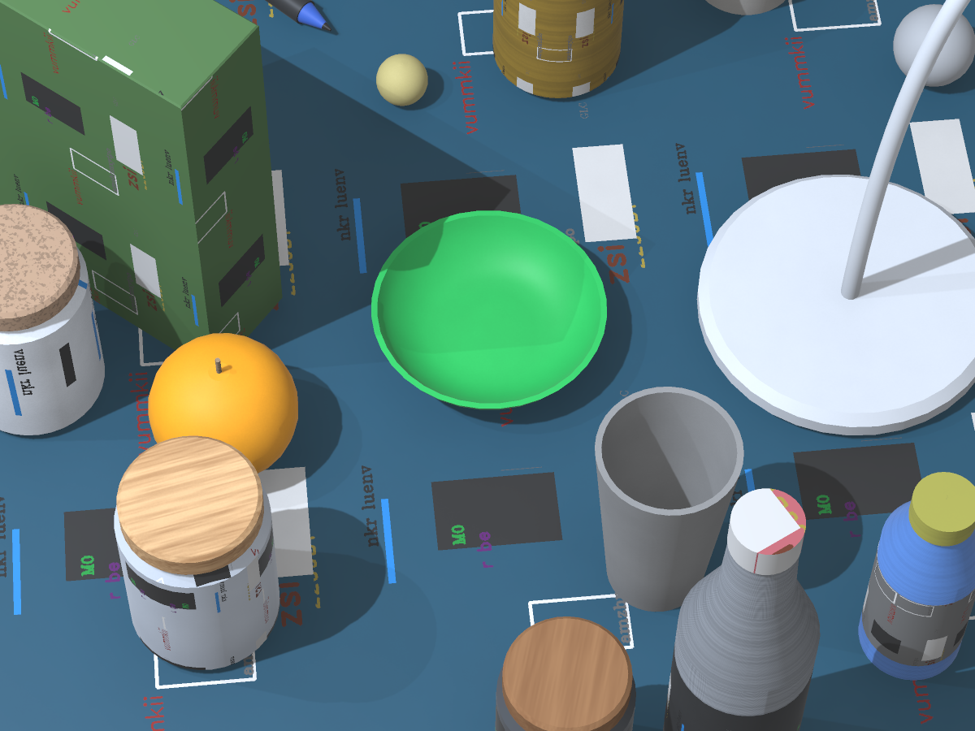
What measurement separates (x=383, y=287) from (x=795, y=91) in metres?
0.256

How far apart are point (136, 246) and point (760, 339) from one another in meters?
0.308

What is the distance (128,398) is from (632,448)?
263 millimetres

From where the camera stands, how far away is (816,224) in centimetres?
154.8

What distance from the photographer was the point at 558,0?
5.032 feet

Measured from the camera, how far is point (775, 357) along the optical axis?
59.29 inches

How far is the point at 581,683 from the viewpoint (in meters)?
1.318

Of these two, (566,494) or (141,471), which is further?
(566,494)

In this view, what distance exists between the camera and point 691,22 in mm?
1638

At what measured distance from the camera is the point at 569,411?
1.510m

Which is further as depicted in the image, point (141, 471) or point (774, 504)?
point (141, 471)

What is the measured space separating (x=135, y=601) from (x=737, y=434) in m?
0.284

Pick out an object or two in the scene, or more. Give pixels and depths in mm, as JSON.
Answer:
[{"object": "bowl", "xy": [488, 309], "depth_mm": 1536}, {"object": "jar", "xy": [197, 552], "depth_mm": 1344}]

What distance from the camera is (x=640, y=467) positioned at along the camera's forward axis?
4.688ft

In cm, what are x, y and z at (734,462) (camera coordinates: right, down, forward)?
(11.0, 4.3, 137.5)

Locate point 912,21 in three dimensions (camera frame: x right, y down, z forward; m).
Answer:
(0.220, -0.178, 1.591)

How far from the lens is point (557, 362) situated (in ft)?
4.971

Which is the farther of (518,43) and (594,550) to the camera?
(518,43)
